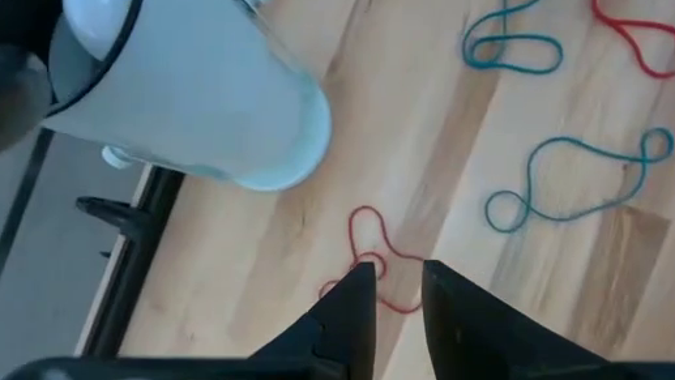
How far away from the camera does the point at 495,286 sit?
0.280 meters

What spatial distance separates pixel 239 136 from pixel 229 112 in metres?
0.023

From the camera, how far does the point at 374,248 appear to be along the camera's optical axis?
1.029ft

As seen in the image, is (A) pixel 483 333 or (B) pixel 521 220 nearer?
(A) pixel 483 333

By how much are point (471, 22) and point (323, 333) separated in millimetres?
304

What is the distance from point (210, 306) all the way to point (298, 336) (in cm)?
31.3

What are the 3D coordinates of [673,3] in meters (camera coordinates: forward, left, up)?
(0.267, -0.221, 0.123)

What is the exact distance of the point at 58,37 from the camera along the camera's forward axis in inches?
8.29

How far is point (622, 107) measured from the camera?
0.882 ft

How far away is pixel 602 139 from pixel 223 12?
244mm

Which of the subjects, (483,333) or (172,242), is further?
(172,242)

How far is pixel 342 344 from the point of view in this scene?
0.209ft

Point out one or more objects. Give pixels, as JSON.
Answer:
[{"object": "red band", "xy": [374, 255]}]

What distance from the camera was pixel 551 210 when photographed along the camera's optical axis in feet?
0.902

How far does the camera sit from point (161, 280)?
1.232 feet

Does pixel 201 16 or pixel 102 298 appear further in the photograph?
pixel 102 298

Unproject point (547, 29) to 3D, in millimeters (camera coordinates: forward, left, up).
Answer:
(293, -149, 113)

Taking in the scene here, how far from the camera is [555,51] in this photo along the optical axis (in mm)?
289
